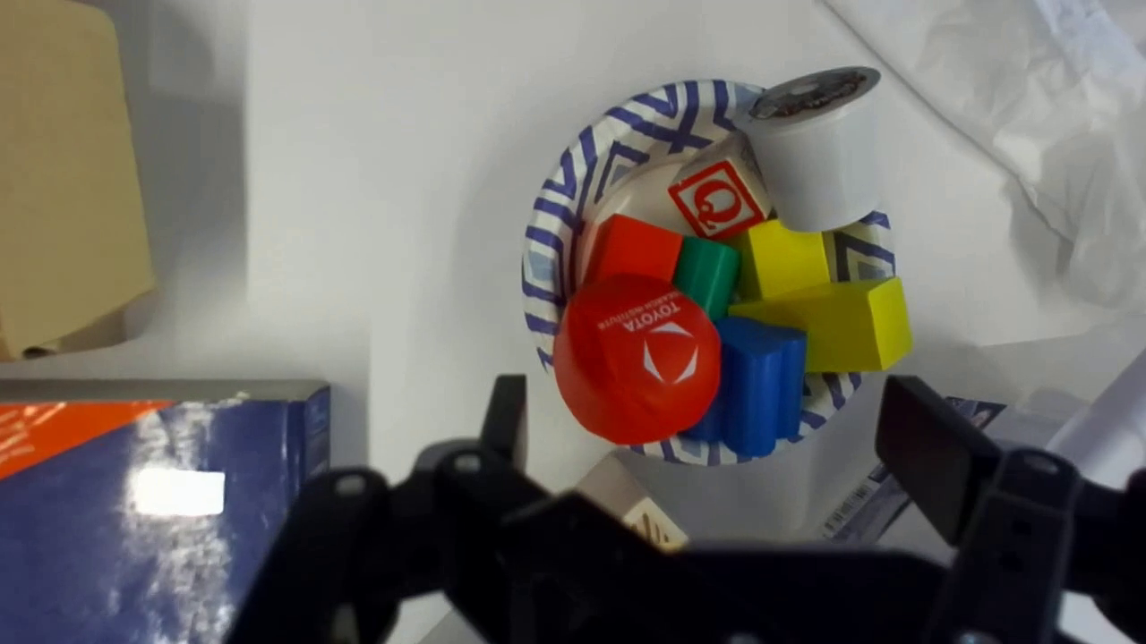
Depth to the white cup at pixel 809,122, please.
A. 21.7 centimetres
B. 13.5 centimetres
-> A
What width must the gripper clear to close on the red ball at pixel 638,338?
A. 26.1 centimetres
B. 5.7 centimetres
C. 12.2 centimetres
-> B
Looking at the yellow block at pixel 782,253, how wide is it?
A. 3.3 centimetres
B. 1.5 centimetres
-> A
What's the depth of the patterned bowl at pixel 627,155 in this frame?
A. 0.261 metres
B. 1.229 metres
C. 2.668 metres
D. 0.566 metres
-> A
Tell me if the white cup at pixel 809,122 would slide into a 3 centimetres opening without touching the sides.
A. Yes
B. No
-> B
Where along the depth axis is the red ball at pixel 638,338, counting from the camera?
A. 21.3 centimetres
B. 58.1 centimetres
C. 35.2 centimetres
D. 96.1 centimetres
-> A
